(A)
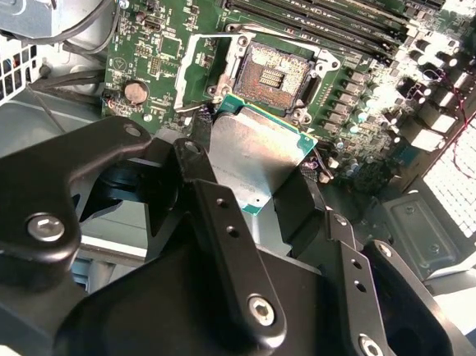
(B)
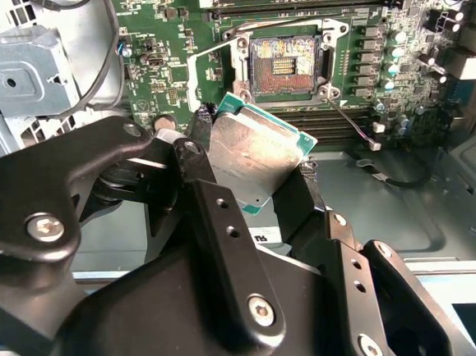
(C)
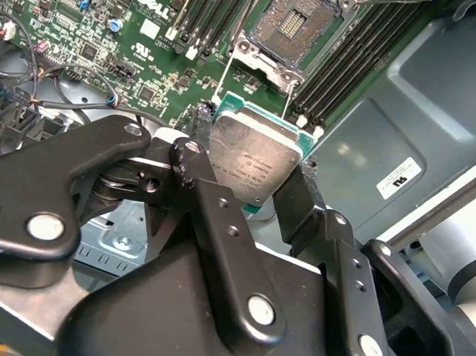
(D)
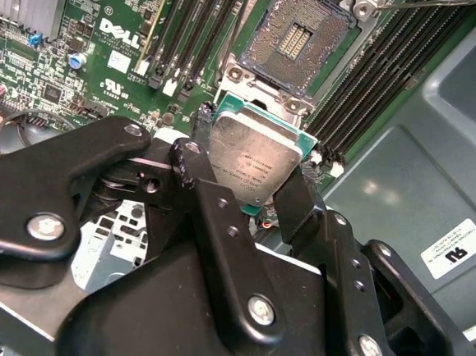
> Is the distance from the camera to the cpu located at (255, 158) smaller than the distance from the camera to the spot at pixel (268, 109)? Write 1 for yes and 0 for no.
1
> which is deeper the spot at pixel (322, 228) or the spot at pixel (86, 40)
spot at pixel (86, 40)
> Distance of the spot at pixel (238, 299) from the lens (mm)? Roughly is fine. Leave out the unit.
64
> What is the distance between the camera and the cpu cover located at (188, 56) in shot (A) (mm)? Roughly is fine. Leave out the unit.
277
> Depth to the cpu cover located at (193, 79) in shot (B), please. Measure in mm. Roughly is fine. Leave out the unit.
288
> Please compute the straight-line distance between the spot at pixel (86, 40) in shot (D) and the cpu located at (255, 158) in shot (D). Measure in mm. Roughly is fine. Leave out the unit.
147
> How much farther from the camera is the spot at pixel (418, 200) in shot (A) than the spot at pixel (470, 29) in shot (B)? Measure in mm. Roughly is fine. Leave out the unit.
47
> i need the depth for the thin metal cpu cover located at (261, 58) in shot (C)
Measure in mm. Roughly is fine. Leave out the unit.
272
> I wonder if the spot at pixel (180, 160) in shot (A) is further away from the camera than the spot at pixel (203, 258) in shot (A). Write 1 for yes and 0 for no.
1
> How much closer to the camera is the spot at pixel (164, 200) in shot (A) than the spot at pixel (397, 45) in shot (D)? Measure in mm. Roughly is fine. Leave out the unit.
96
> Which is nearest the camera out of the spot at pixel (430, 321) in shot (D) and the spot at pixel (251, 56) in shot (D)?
spot at pixel (430, 321) in shot (D)
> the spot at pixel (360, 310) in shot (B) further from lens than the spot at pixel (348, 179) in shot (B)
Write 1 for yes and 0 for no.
0
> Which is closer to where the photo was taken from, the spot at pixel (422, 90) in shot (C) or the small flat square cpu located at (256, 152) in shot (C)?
small flat square cpu located at (256, 152) in shot (C)
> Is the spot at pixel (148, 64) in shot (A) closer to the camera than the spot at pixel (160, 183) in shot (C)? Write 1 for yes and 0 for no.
0
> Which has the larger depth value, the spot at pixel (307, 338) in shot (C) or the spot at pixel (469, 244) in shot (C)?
spot at pixel (469, 244) in shot (C)
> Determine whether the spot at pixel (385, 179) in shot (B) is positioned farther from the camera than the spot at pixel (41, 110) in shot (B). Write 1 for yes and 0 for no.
1
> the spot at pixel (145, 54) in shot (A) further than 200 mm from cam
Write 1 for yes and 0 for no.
1
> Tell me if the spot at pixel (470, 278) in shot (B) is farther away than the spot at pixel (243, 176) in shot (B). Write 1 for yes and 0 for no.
1
